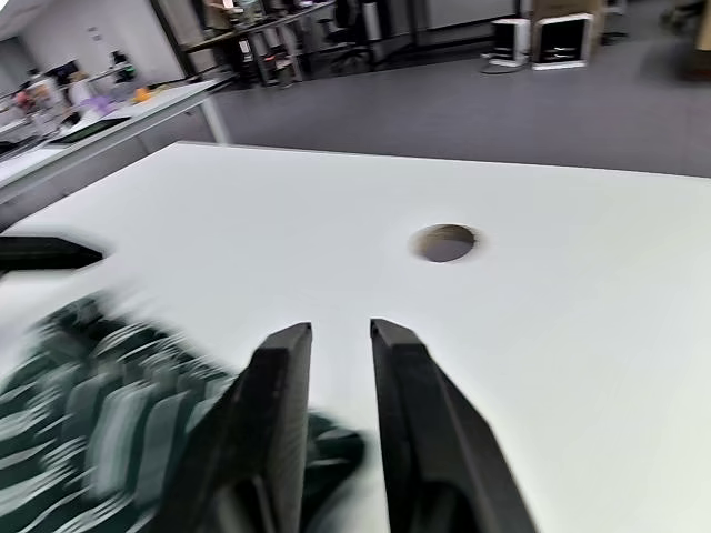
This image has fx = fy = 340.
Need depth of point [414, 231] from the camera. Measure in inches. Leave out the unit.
10.7
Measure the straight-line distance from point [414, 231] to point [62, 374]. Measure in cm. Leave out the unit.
26.3
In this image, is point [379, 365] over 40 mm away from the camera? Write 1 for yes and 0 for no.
1
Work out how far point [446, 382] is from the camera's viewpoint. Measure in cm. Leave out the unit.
6.8
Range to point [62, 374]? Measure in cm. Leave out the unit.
21.5
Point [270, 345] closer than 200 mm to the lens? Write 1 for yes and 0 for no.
1
